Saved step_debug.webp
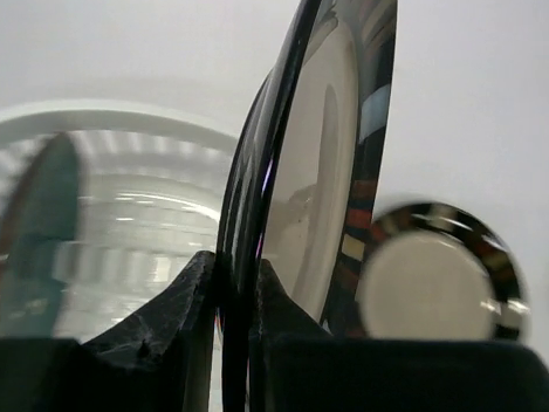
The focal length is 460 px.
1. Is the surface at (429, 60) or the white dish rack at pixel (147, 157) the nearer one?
I'd say the white dish rack at pixel (147, 157).
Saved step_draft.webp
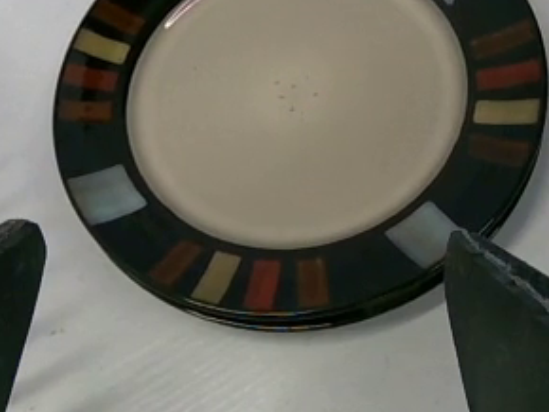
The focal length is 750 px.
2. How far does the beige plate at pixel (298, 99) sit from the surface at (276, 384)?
That's roughly 12.9 cm.
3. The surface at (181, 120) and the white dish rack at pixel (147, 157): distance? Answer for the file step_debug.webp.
roughly 15.2 cm
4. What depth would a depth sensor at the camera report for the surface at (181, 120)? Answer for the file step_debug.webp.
Estimated at 35.5 cm.
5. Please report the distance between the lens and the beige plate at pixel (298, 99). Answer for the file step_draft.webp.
It's roughly 34.7 cm from the lens.
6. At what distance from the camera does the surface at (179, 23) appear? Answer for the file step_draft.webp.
The depth is 36.8 cm.
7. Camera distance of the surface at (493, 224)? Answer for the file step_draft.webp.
It's roughly 29.9 cm from the lens.
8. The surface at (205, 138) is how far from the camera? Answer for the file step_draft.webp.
About 34.6 cm from the camera.
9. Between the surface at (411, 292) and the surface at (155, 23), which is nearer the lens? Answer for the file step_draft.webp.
The surface at (411, 292), I think.
